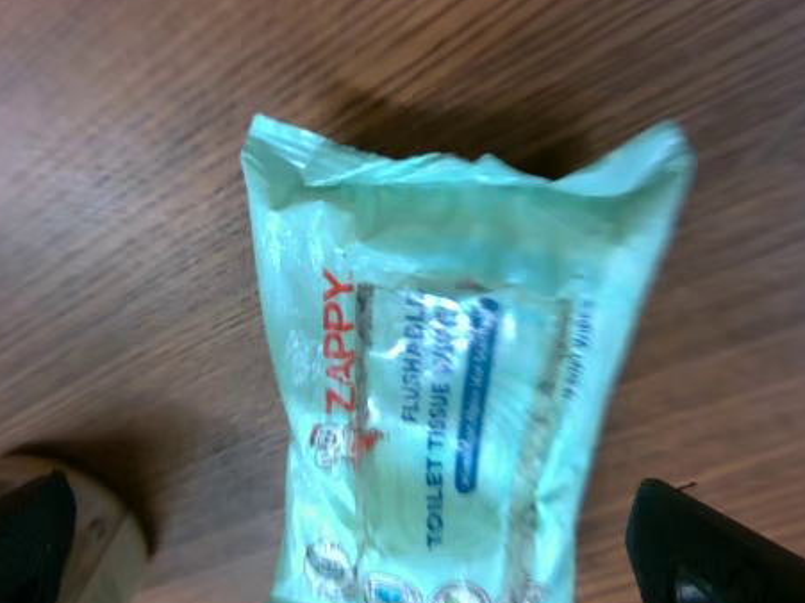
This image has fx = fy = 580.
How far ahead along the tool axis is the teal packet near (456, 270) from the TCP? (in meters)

0.026

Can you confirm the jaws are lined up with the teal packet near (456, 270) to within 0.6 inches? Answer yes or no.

No

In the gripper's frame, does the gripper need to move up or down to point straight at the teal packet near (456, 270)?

up

